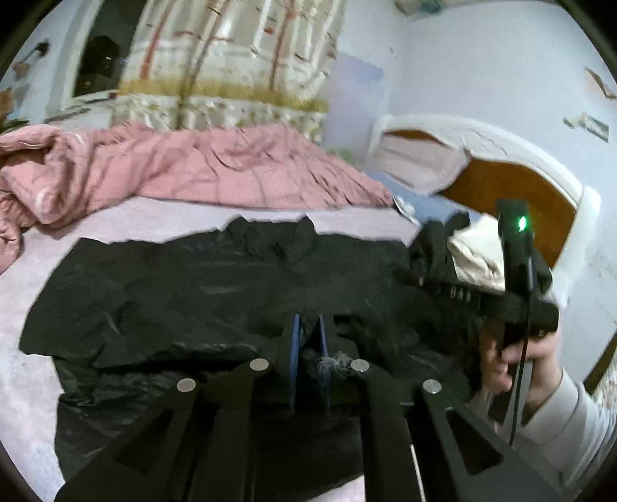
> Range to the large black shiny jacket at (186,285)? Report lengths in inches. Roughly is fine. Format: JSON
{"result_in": 10}
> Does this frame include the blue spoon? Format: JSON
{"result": false}
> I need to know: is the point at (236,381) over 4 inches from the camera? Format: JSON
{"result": false}
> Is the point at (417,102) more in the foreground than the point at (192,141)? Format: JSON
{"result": false}
